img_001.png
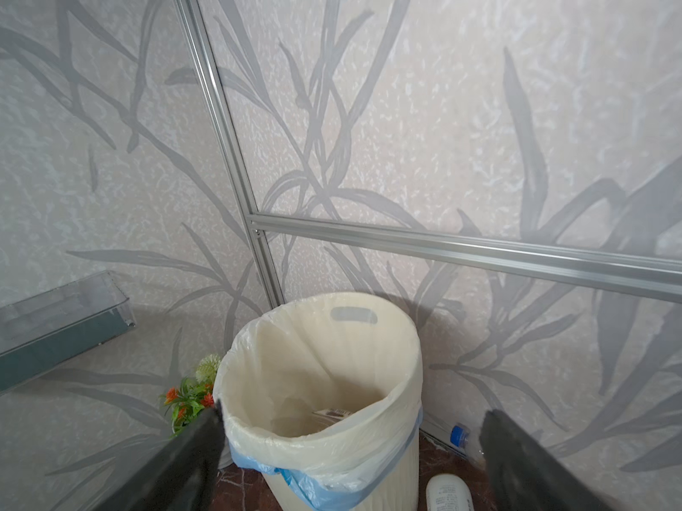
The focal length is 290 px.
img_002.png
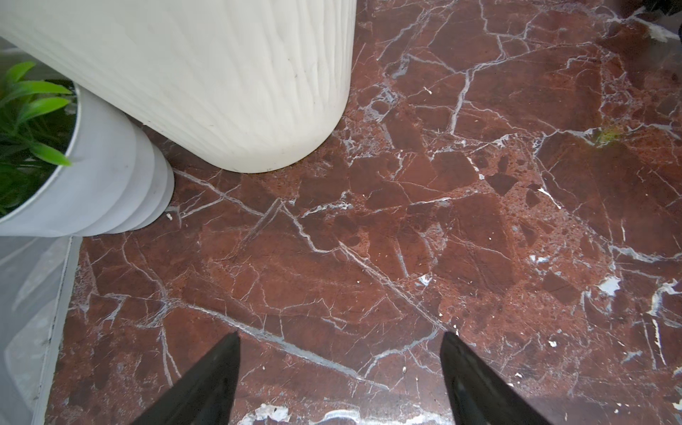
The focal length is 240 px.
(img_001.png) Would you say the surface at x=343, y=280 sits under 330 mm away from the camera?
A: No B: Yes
A: No
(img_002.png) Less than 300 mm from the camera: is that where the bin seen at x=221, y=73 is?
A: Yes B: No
A: Yes
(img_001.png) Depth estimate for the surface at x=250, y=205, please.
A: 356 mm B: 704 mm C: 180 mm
B: 704 mm
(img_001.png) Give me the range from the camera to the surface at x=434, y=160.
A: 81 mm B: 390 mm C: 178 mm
B: 390 mm
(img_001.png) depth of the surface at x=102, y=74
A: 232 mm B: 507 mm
B: 507 mm
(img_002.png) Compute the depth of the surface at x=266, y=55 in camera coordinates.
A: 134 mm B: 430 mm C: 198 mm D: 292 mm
A: 134 mm
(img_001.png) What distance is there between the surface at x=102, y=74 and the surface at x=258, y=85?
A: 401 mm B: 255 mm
B: 255 mm
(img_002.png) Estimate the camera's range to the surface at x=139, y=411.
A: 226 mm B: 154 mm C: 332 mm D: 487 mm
A: 226 mm
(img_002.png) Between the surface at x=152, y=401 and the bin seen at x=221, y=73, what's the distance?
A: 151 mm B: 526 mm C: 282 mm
C: 282 mm
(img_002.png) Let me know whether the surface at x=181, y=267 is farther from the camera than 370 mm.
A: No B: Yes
A: No
